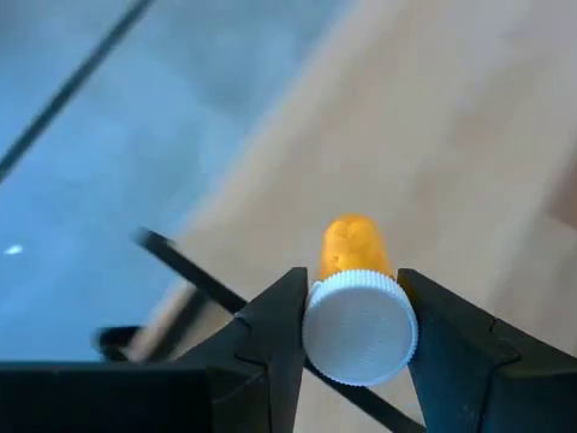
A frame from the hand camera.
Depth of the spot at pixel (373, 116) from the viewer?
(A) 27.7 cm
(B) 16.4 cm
(A)
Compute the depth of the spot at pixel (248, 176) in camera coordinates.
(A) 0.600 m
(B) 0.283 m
(B)
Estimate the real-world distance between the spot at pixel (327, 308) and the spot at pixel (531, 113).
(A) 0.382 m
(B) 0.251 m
(B)
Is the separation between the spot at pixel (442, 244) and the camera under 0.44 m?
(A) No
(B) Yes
(B)
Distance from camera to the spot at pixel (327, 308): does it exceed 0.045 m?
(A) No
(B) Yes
(B)
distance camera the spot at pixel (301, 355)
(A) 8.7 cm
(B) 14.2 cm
(A)
